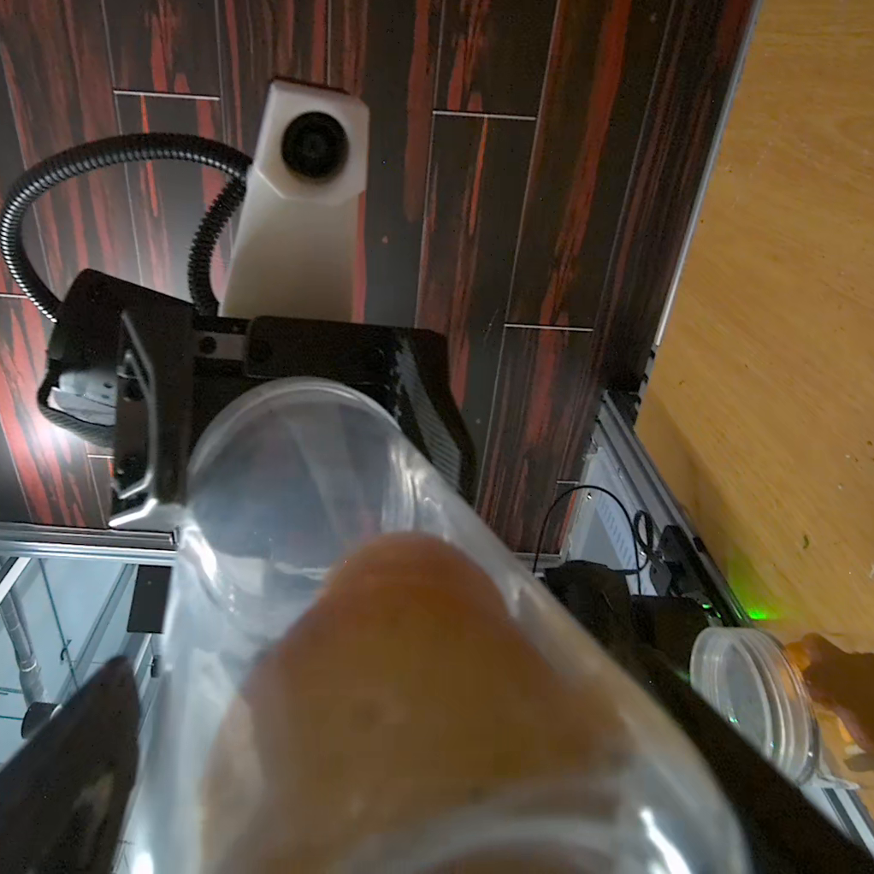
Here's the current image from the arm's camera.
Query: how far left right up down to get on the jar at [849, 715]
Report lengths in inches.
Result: 8.9 inches right, 6.8 inches down
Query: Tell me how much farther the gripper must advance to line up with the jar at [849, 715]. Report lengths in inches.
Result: About 4.3 inches
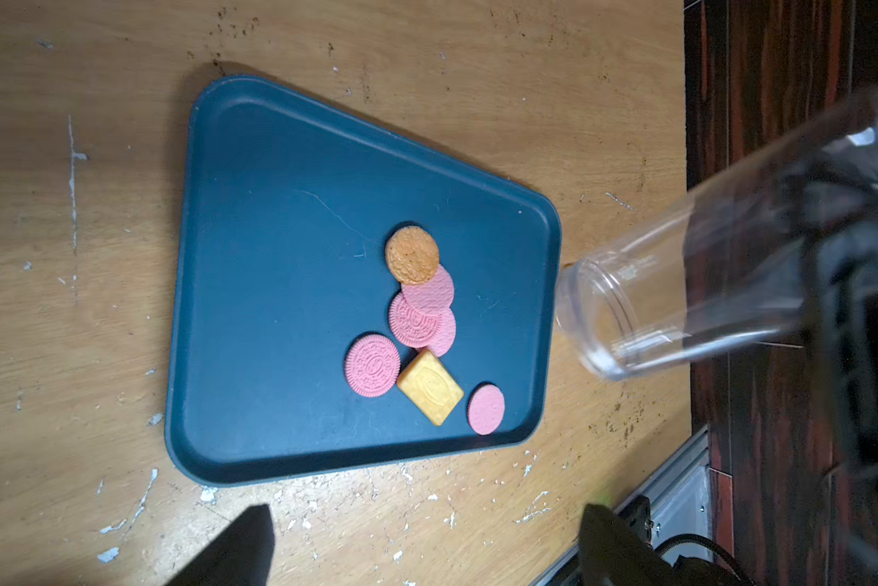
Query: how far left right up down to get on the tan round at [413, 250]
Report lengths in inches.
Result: 0.2 inches left, 0.5 inches up
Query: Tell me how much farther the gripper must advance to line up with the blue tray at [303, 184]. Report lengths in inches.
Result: About 7.1 inches
